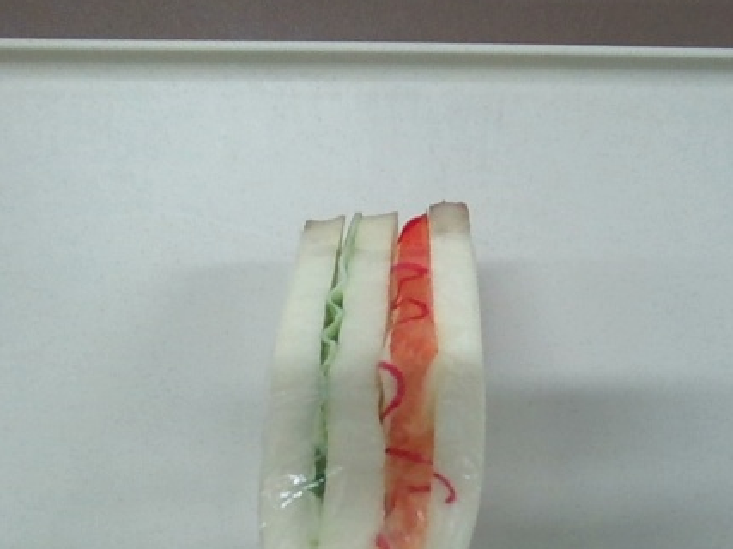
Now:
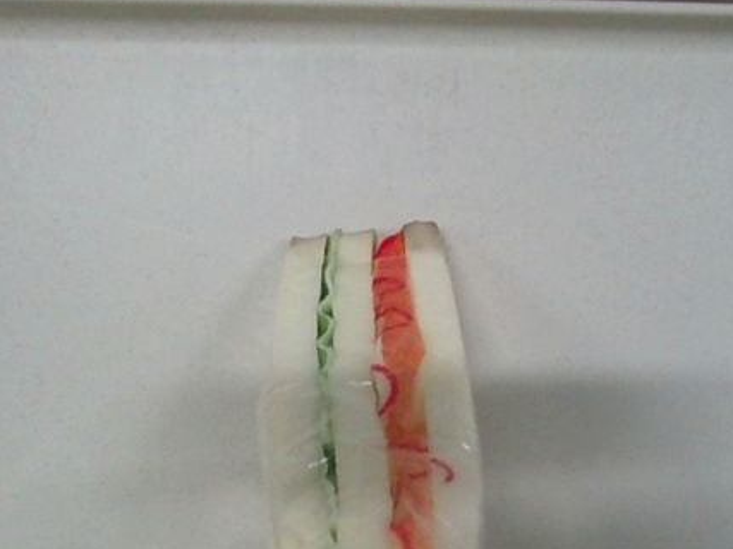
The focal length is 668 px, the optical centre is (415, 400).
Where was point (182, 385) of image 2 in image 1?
[269, 361]
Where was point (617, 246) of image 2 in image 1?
[633, 249]
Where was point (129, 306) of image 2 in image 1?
[228, 295]
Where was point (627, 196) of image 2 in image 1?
[642, 207]
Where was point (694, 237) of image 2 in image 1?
[699, 242]
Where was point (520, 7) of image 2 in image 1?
[555, 51]
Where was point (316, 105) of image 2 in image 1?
[385, 131]
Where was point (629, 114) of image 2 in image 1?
[645, 138]
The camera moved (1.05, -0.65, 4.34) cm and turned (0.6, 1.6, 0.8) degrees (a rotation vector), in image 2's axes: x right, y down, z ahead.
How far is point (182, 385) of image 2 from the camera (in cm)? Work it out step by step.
In image 1: (269, 361)
Lens distortion: small
With the camera's turn undone = (269, 361) rotated by (-0.6, -1.6, -0.8) degrees = (249, 370)
Disparity in x = 249 - 182 = 67 px
Pixels from centre = 249 - 415 = -166 px
Depth = (focal length * move right - pixels from centre * move ahead) / disparity = (668 * 1.05 - (-166) * 4.34) / 67 = (701.4 - (-720.44)) / 67 = 1421.84 / 67 = 21.2 cm
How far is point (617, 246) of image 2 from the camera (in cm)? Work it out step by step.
In image 1: (633, 249)
Lens distortion: small
With the camera's turn undone = (633, 249) rotated by (-0.6, -1.6, -0.8) degrees = (610, 255)
Disparity in y = 255 - 246 = 9 px, too small to triangulate
Depth by eye ~ 21.5 cm
